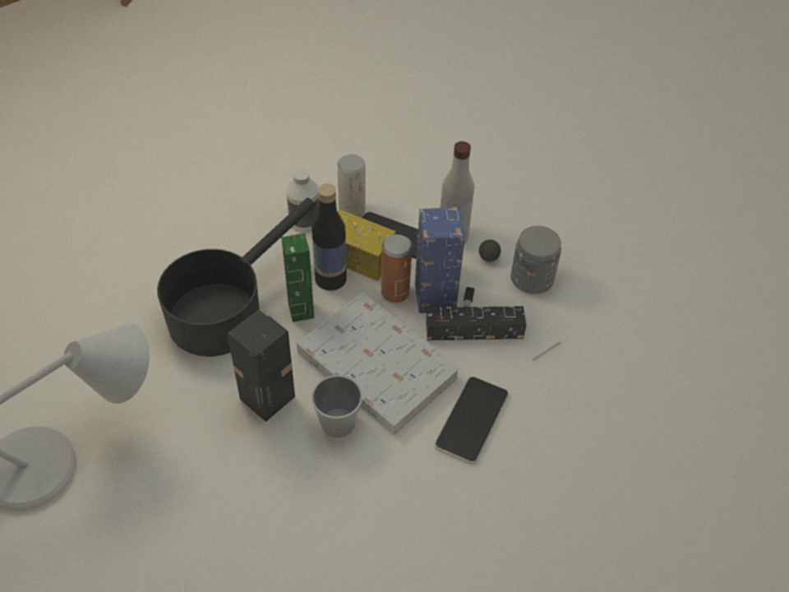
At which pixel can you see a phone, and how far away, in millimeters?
(472, 420), 1558 millimeters

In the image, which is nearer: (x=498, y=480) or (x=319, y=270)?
(x=498, y=480)

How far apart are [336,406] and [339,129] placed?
2.304ft

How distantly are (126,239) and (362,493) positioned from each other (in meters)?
0.703

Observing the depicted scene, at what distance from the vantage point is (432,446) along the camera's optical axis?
153.5 centimetres

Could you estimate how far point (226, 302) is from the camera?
1.708 meters

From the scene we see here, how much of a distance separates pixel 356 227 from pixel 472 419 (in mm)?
427

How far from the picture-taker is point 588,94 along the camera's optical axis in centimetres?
211.0

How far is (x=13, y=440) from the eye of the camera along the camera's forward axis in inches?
59.18

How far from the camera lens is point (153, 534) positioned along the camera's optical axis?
56.22 inches

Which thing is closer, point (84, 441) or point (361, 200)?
point (84, 441)

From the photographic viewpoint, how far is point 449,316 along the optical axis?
1650 mm

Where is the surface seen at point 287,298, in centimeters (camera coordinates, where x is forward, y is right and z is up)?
(172.1, -19.6, -0.5)

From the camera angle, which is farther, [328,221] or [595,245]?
[595,245]

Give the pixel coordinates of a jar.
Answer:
(536, 260)

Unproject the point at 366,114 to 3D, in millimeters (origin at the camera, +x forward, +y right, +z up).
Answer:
(2048, -62, 394)

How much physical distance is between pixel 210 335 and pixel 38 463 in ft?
1.102

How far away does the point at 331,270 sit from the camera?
169.1 cm

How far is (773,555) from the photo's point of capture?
4.692 ft
